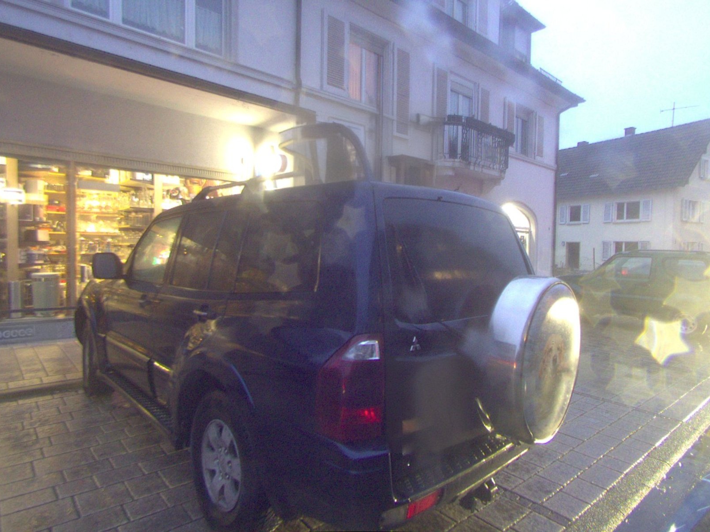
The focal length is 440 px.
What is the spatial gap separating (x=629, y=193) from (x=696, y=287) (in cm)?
2260

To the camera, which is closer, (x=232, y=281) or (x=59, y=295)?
(x=232, y=281)

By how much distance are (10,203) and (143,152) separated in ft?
6.17

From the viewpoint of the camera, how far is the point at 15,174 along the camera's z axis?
20.7 ft

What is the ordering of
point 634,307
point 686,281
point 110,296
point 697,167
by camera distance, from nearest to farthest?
point 110,296 → point 686,281 → point 634,307 → point 697,167

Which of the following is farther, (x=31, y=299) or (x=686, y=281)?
(x=686, y=281)

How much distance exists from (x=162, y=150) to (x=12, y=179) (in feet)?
6.69

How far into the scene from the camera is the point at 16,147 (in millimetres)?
5964

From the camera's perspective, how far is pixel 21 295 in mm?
6203

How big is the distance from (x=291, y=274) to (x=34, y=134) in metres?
5.95

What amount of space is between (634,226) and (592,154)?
7.93 m

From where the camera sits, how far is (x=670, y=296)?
8.73m

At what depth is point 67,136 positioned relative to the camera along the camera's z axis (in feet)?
20.7

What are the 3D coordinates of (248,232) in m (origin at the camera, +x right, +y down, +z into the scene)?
(-0.57, -0.17, 2.36)

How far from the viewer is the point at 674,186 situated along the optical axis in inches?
999

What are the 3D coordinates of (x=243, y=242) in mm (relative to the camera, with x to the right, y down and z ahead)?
(-626, -129, 2478)

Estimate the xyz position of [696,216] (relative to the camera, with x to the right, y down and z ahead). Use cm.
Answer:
(2136, -301, 2718)

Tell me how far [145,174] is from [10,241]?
2.13m

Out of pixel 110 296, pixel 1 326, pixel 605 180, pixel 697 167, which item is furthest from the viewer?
pixel 605 180

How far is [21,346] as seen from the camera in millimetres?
5788

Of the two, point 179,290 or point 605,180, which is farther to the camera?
point 605,180

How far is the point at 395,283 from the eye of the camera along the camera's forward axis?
2.76 m

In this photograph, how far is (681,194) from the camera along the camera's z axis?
2541 centimetres
